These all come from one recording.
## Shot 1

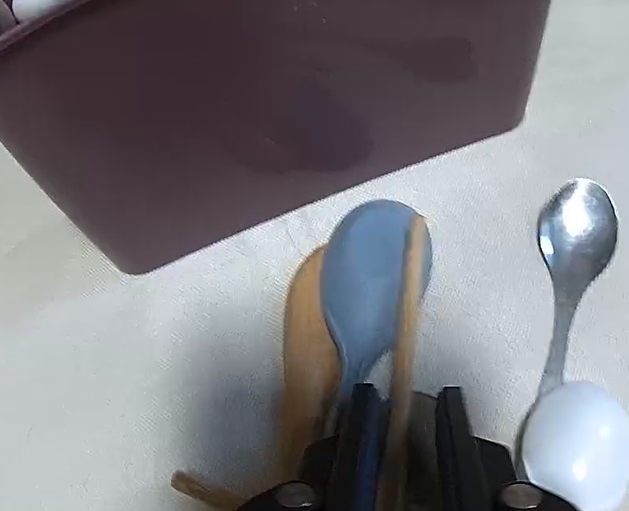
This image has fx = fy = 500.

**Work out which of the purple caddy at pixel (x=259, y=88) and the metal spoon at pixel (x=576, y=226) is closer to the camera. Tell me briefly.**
the purple caddy

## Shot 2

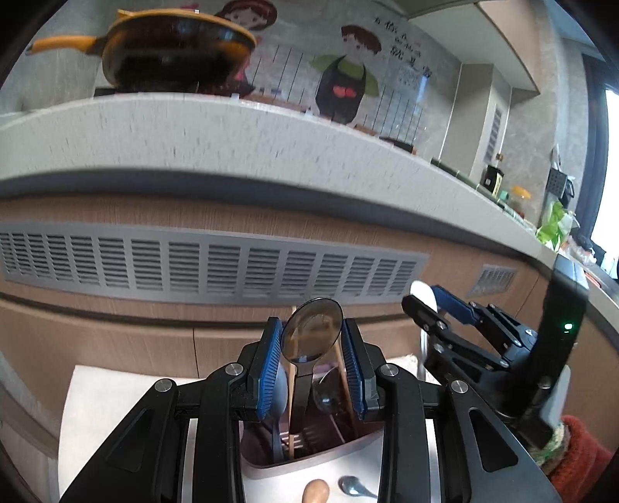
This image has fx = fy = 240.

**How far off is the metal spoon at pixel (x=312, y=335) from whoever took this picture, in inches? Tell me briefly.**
4.7in from the camera.

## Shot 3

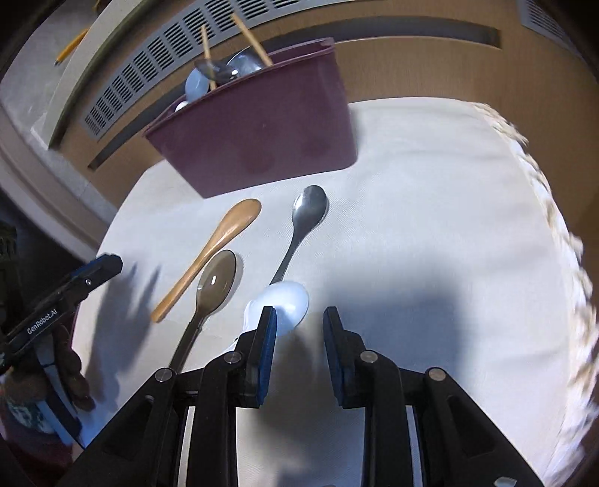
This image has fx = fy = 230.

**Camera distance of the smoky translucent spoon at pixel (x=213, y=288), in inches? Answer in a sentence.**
It's roughly 6.4in from the lens.

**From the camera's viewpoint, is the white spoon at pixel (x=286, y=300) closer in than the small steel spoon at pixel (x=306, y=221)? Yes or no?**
Yes

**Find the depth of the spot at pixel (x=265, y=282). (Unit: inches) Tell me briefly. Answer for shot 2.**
About 9.3in from the camera.

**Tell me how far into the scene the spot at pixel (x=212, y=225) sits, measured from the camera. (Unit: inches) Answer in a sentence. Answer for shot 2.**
I'd say 7.5in.

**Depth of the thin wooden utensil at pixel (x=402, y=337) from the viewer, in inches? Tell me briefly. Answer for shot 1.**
Somewhere near 5.3in.

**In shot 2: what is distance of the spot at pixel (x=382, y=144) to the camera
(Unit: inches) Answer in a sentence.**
The camera is 6.9in from the spot at pixel (x=382, y=144).

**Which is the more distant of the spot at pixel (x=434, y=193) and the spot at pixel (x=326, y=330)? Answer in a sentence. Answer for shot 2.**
That's the spot at pixel (x=434, y=193).

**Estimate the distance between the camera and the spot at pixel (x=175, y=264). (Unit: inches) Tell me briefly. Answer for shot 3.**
Looks like 8.0in.

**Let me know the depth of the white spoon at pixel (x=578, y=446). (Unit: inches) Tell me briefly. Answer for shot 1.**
Looks like 4.7in.

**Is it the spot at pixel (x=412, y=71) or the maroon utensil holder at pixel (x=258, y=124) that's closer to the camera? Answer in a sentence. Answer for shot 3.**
The maroon utensil holder at pixel (x=258, y=124) is closest.

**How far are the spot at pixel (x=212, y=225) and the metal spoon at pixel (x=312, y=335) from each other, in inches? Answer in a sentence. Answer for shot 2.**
It's about 5.1in.

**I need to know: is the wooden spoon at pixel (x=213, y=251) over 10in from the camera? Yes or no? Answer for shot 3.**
No

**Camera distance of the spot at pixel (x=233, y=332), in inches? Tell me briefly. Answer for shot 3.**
Roughly 5.8in from the viewpoint.

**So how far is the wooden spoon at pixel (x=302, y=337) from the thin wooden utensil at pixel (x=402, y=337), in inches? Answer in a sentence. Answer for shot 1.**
It's about 1.2in.

